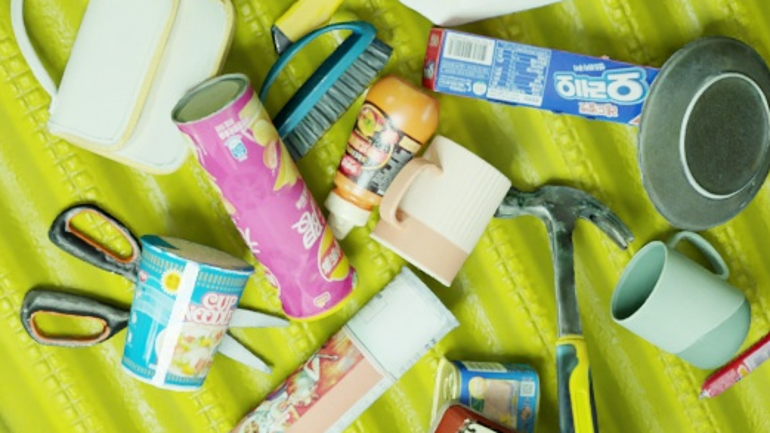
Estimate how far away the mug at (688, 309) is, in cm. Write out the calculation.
Opposite edges: (626, 263), (747, 335)
Real span across the line of sight ≈ 12.8 cm
Span in the image = sqrt((747 - 626)^2 + (335 - 263)^2) = 141 px
Focal length ≈ 1360 px
Distance = focal length * real span / span in the image = 1360 * 12.8 / 141 = 123.5 cm
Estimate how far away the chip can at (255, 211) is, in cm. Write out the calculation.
Opposite edges: (201, 83), (330, 310)
Real span across the line of sight ≈ 21.5 cm
Span in the image = sqrt((330 - 201)^2 + (310 - 83)^2) = 261 px
Distance = focal length * real span / span in the image = 1360 * 21.5 / 261 = 112.0 cm
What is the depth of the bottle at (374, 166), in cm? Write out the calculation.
Opposite edges: (405, 80), (340, 240)
Real span across the line of sight ≈ 14.8 cm
Span in the image = sqrt((405 - 340)^2 + (240 - 80)^2) = 173 px
Distance = focal length * real span / span in the image = 1360 * 14.8 / 173 = 116.3 cm
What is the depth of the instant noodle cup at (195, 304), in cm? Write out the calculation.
Opposite edges: (200, 244), (160, 388)
Real span across the line of sight ≈ 12.3 cm
Span in the image = sqrt((200 - 160)^2 + (388 - 244)^2) = 149 px
Distance = focal length * real span / span in the image = 1360 * 12.3 / 149 = 112.3 cm
